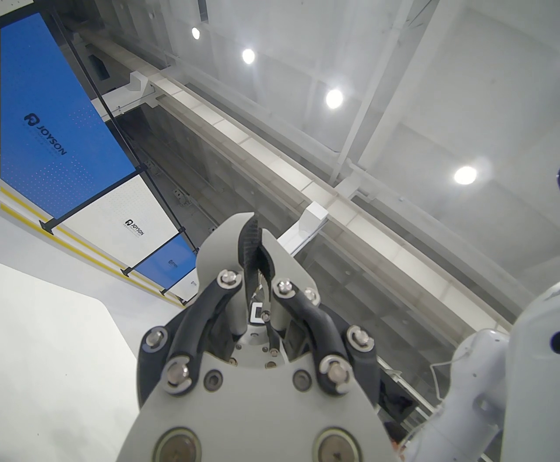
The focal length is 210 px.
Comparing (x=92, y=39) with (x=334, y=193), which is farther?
(x=92, y=39)

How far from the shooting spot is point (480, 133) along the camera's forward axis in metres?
3.994

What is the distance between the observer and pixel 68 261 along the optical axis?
1878 mm

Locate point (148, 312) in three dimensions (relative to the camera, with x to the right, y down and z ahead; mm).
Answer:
(-1634, 1096, 2869)

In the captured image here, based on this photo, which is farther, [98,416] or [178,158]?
[178,158]

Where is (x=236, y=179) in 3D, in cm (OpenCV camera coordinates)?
(-137.0, -251.0, 971.6)

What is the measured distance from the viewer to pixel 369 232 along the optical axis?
21.154ft

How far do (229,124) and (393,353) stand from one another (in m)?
11.410

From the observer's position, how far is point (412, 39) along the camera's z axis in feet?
12.666

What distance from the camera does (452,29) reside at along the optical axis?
129.75 inches

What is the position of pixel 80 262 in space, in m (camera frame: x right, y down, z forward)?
(-1.921, 0.297, 2.085)

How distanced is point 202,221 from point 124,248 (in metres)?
7.217

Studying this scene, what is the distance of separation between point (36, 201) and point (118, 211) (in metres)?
0.768

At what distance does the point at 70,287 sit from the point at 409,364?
10.928 m

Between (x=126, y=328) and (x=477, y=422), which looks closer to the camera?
(x=477, y=422)

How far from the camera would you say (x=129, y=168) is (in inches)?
85.96

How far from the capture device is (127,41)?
9.352 m

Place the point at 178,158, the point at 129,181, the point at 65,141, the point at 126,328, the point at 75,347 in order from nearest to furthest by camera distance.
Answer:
the point at 75,347 < the point at 65,141 < the point at 126,328 < the point at 129,181 < the point at 178,158

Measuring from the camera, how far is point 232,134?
313.28 inches

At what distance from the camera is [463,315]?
532.6 cm

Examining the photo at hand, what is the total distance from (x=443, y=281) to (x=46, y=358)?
7.811 metres

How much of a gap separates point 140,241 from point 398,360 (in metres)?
10.221

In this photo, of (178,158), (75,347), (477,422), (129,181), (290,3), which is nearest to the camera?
(477,422)
